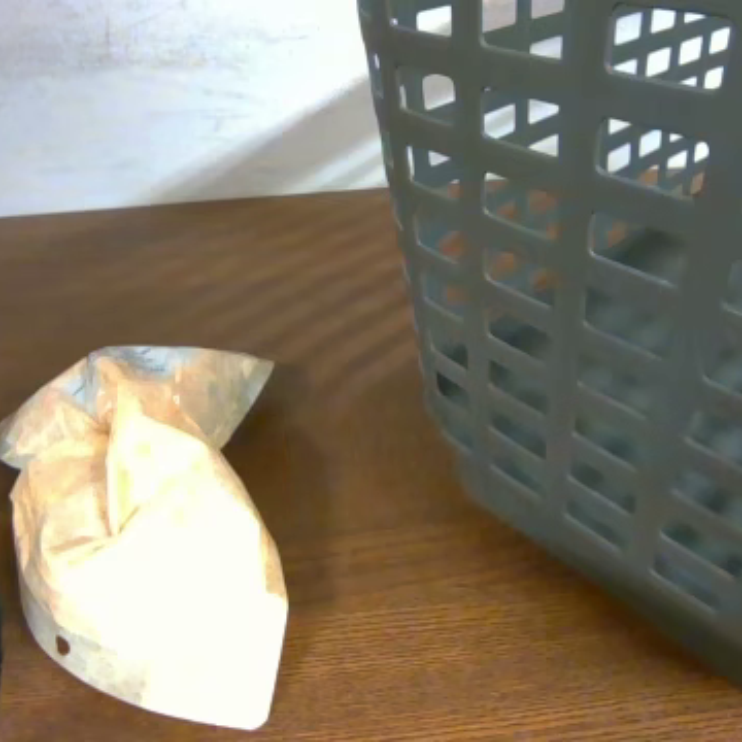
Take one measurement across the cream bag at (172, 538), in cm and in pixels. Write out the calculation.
Real size ~ 9.8 cm
Endpoints: (15, 548), (268, 532)
Size in the image = sqrt((268 - 15)**2 + (548 - 532)**2) = 254 px
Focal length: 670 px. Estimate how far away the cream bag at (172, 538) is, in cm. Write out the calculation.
Distance = focal length * real size / size in the image = 670 * 9.8 / 254 = 25.9 cm
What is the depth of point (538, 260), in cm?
18.1
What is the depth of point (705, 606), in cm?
22.6
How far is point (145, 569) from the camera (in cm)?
23.3
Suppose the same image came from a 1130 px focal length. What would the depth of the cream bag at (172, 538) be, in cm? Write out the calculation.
Distance = focal length * real size / size in the image = 1130 * 9.8 / 254 = 43.6 cm
